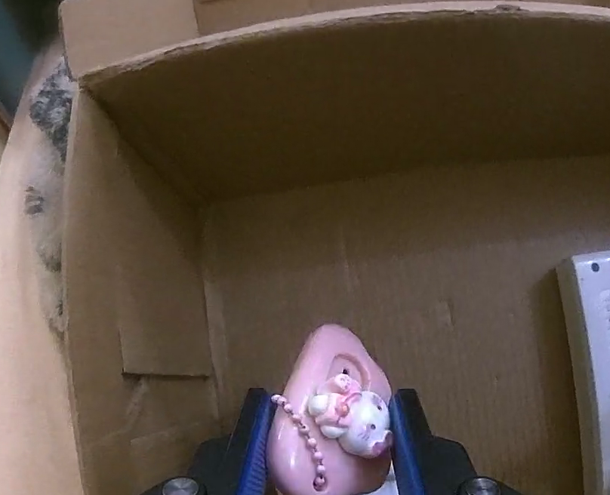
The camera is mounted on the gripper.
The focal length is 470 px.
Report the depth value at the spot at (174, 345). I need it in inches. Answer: About 6.3in.
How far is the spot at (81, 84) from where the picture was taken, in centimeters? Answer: About 11.8cm.
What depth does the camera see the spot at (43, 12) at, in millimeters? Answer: About 417mm.
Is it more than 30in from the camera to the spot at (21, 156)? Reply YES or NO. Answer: NO.
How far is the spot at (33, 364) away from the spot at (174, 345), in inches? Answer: About 5.0in.
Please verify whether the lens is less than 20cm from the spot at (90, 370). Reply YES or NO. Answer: YES.
